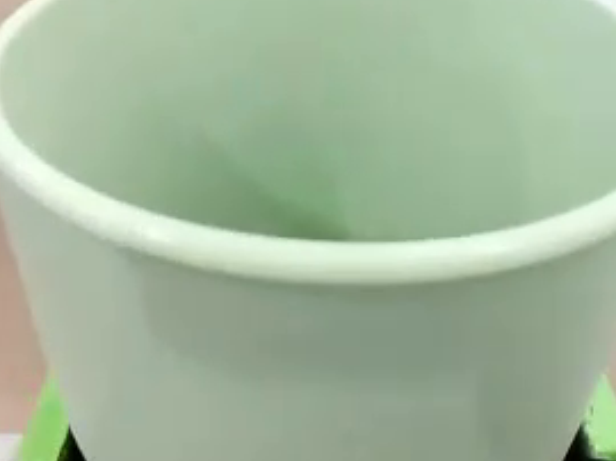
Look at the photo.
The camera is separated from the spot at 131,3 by 11.0 cm.
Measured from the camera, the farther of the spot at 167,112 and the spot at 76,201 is the spot at 167,112.
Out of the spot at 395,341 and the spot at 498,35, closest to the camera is the spot at 395,341.
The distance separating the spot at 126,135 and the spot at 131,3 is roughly 2.0 cm.
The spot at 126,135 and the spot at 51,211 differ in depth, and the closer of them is the spot at 51,211.
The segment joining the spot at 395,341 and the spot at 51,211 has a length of 3.0 cm.
